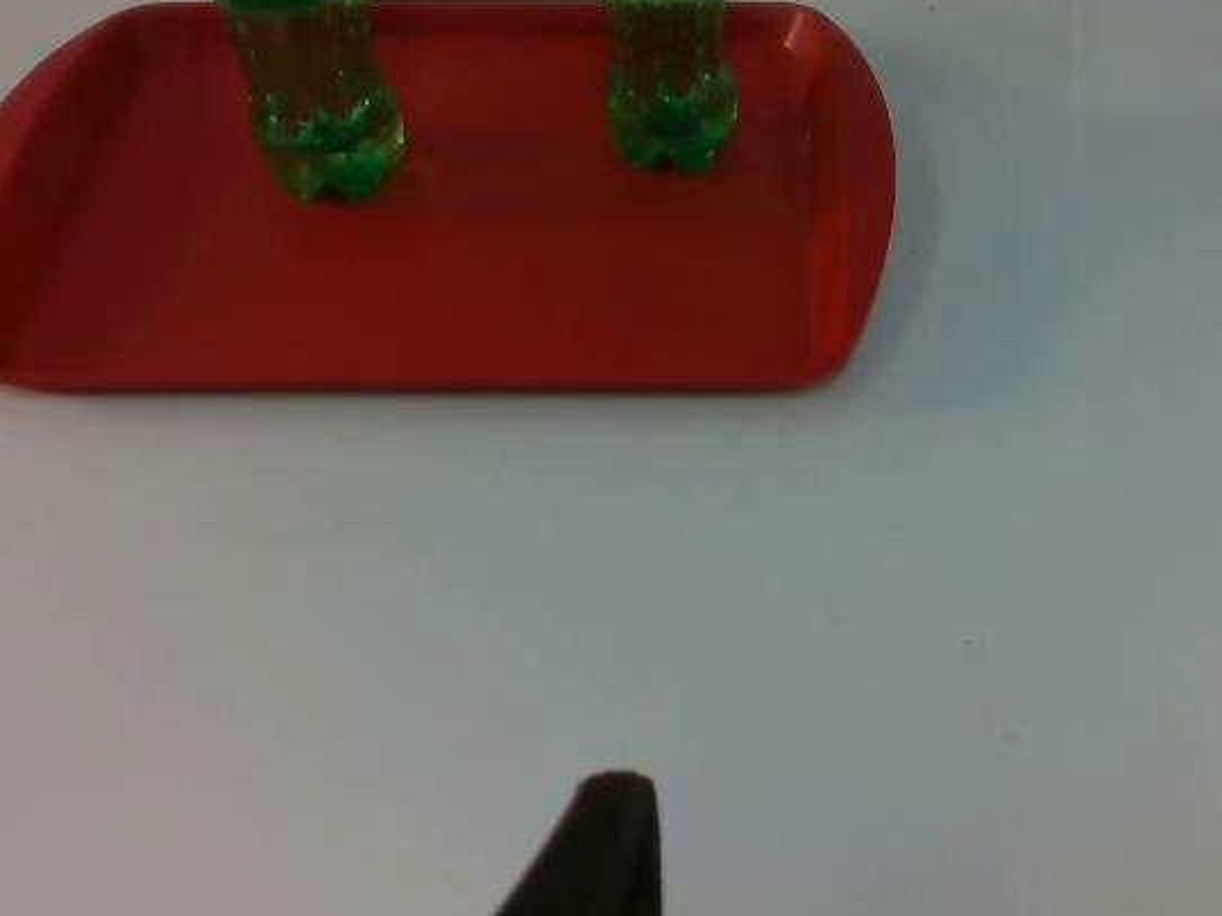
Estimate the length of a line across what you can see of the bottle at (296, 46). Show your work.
Physical size ≈ 5.2 cm
Edges: (242, 59), (370, 29)
Size in the image = √((370 - 242)² + (59 - 29)²) = 131 px
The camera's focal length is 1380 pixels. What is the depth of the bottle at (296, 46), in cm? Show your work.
Distance = focal length · physical size / size in the image = 1380 · 5.2 / 131 = 54.8 cm
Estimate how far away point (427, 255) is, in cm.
58.5
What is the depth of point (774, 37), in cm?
67.9
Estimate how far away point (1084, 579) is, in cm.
47.4
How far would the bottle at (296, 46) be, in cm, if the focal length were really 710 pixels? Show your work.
Distance = focal length · physical size / size in the image = 710 · 5.2 / 131 = 28.2 cm
